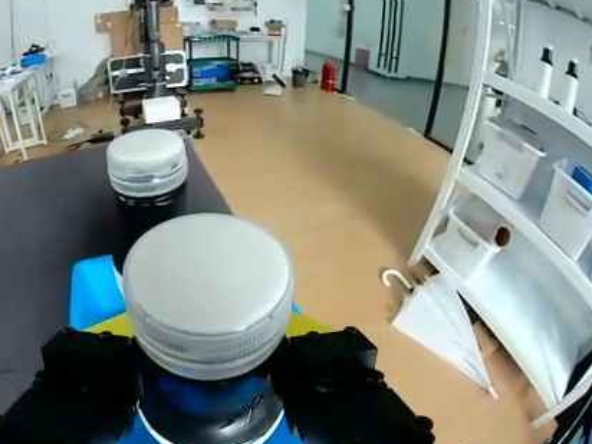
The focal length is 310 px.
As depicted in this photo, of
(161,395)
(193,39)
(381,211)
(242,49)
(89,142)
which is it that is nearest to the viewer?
(161,395)

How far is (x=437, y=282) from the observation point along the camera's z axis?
1259mm

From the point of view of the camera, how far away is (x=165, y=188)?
0.13m

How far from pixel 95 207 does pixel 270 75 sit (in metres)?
4.28

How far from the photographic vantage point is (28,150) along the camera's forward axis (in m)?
1.89

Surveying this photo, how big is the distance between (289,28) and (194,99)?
2206mm

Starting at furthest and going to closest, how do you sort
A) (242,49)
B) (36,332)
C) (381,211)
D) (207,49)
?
(242,49), (207,49), (381,211), (36,332)

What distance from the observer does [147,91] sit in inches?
83.98

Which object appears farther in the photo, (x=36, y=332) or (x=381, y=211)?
(x=381, y=211)

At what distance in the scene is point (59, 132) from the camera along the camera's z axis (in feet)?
7.17

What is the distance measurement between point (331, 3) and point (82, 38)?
3.49m

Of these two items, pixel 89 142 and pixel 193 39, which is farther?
pixel 193 39

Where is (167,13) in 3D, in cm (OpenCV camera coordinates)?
(-140.1, -251.2, 277.1)

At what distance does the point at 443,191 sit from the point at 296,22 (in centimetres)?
418.4

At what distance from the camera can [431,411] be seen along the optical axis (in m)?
0.92

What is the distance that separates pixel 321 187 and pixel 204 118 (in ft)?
4.88

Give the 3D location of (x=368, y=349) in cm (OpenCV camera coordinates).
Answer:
(2.3, 3.7, 8.3)

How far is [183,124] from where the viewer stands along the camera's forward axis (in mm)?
2234

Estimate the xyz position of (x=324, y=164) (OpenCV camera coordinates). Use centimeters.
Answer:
(22.1, -43.1, 229.1)

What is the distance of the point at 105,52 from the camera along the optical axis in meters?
2.93

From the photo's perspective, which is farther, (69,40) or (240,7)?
(240,7)

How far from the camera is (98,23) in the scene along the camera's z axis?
2585 mm

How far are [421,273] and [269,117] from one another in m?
2.19
